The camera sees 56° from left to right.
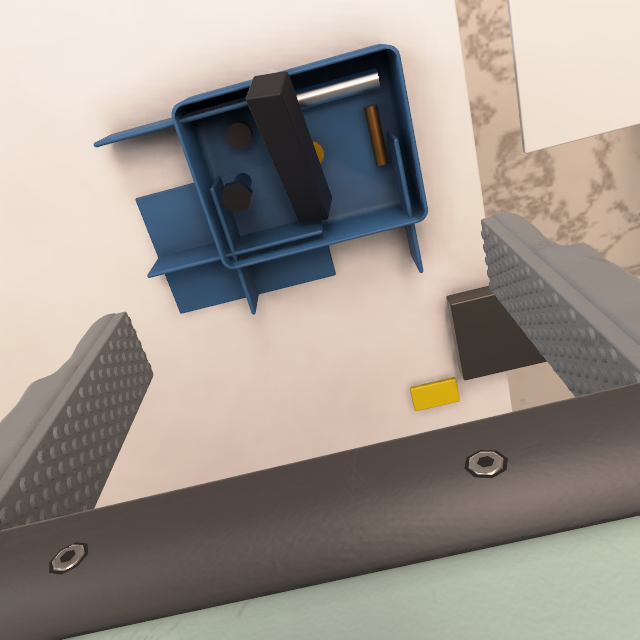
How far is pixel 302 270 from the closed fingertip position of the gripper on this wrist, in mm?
393

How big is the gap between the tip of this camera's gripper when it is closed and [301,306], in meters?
0.410

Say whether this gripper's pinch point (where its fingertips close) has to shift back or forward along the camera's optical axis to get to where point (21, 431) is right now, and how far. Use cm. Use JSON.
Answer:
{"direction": "back", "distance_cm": 5.9}

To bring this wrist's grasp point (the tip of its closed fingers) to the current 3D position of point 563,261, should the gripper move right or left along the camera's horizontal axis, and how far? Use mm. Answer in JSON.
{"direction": "right", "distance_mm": 58}

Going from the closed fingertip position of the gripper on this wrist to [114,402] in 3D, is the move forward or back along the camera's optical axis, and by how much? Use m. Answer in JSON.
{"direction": "back", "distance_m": 0.025}

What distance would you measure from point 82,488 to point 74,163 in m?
0.463

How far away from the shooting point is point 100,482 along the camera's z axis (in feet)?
0.466

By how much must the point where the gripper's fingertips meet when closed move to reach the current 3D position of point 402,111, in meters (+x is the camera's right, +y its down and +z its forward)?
(0.070, -0.164, 0.299)

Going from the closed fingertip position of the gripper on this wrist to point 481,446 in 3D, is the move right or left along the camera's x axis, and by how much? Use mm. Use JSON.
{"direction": "right", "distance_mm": 22}

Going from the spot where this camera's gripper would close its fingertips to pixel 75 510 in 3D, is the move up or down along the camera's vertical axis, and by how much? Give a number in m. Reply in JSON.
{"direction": "down", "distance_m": 0.048}

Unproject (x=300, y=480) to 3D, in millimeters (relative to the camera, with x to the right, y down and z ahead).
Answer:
(-2, 20, 73)

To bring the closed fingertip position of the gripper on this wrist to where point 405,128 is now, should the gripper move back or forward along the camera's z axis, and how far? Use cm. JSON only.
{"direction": "forward", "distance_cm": 30.6}

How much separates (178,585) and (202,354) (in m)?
0.563

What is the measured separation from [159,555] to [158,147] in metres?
0.508

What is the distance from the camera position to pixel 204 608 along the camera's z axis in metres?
0.061

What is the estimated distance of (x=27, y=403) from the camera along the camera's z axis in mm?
141

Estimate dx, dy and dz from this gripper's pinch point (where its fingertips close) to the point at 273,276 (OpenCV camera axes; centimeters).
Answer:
(-4.2, -3.6, 39.2)

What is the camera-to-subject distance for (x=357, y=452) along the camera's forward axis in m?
0.075

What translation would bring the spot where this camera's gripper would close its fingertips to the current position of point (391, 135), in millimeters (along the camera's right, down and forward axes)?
(63, -149, 314)

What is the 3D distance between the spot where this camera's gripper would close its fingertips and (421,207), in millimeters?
348
